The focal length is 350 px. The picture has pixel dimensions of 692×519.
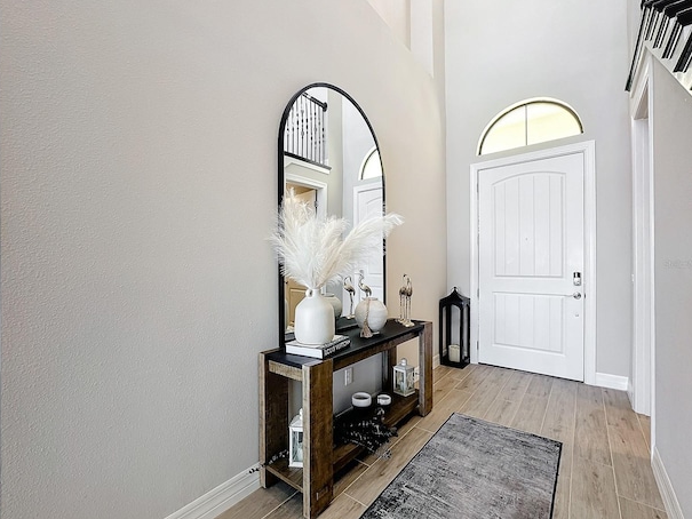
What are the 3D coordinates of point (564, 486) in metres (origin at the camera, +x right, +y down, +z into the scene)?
(1.09, 1.13, 1.73)

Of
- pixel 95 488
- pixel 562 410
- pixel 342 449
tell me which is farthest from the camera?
pixel 562 410

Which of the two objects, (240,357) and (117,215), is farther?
(240,357)

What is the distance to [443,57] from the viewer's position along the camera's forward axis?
12.8 ft

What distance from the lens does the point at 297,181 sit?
1971mm

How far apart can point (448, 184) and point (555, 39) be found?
62.4 inches

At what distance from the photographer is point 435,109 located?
3.71 metres

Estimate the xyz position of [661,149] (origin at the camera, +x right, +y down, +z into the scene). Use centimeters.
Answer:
(157, -55, 177)

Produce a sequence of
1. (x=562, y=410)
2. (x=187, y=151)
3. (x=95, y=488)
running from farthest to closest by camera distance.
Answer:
1. (x=562, y=410)
2. (x=187, y=151)
3. (x=95, y=488)

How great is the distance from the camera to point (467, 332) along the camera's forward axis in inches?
144

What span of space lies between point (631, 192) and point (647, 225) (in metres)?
0.50

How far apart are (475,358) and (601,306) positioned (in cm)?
124

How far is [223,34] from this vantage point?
162cm

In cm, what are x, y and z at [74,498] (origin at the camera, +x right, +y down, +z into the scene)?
(-90, 79, 112)

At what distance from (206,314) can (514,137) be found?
3403mm

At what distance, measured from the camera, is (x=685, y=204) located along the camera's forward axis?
141 cm

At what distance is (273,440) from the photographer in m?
1.75

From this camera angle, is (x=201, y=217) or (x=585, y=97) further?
(x=585, y=97)

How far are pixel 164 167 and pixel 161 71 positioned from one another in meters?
0.38

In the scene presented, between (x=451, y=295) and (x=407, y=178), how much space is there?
1313mm

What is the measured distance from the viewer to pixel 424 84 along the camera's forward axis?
11.5 feet

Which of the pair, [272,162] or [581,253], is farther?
[581,253]

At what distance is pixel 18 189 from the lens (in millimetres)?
1019
